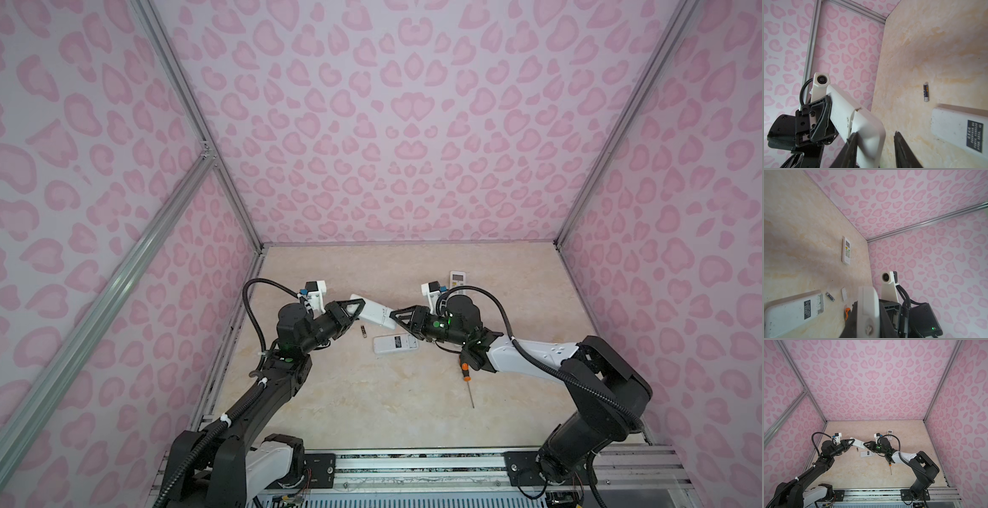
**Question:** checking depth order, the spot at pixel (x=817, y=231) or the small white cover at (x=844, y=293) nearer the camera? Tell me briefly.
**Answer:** Going with the spot at pixel (x=817, y=231).

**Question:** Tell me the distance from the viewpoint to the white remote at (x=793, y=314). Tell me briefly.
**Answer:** Close to 18.7 centimeters.

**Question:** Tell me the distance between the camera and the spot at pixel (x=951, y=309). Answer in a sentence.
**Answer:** The depth is 69.9 centimeters.

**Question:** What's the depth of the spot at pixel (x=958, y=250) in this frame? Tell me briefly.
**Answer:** Maybe 76.4 centimeters.

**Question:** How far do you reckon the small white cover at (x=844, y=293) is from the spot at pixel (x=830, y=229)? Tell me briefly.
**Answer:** Close to 26.8 centimeters.

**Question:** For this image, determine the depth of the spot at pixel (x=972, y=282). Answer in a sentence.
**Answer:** Its depth is about 70.5 centimeters.

